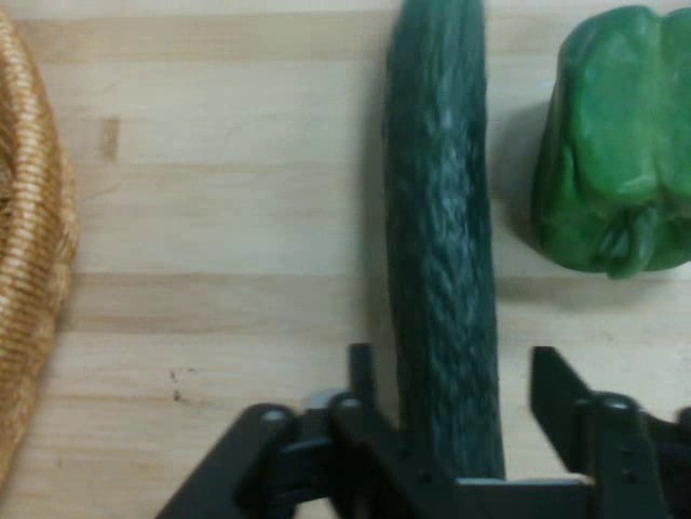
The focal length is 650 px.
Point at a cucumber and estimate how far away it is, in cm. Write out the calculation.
Position in the image: (438, 215)
Endpoints: (387, 242), (490, 237)
Span in the image = √((490 - 387)² + (242 - 237)²) = 103 px
Real span ≈ 3.3 cm
Distance = focal length × real span / span in the image = 650 × 3.3 / 103 = 20.8 cm
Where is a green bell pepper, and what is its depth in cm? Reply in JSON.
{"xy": [620, 150], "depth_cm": 19.2}
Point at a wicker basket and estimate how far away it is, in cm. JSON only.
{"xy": [27, 270], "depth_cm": 19.7}
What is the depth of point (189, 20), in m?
0.290
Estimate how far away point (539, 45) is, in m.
0.276
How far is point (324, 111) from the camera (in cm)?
27.5
